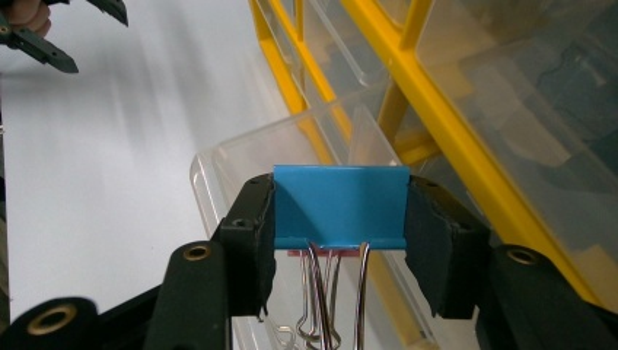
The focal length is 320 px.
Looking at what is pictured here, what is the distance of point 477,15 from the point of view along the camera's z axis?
0.306ft

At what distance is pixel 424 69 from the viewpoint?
120mm

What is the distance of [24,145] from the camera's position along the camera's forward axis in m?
0.363

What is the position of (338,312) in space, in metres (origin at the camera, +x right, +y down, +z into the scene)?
(0.027, 0.123, 0.283)

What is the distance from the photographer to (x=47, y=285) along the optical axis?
297mm

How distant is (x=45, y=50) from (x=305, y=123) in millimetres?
254

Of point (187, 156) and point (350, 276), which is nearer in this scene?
point (350, 276)

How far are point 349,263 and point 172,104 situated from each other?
28.1 centimetres

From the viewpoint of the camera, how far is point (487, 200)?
106 millimetres

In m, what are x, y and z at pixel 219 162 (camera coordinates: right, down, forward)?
(-0.037, -0.005, 0.131)

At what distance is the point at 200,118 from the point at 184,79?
0.068 metres

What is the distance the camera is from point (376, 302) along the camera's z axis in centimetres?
28.6

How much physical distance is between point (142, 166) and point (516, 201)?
1.169ft

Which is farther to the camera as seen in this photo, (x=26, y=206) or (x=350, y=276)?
(x=26, y=206)

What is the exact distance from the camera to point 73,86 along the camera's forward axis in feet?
1.314

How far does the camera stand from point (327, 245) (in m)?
0.085

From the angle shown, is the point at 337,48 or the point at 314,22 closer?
the point at 337,48

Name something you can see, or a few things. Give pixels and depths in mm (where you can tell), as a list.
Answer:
- clear drawer [241,155]
- blue binder clip [338,204]: 85 mm
